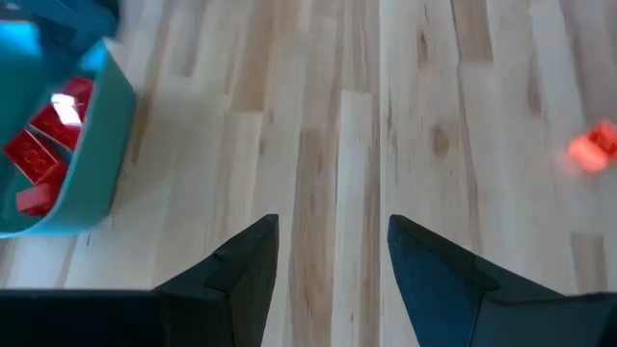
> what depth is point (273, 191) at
32.2 cm
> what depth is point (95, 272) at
30.7 cm
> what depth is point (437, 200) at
31.1 cm
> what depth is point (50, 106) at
33.6 cm
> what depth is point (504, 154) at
32.2 cm
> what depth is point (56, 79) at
35.8 cm
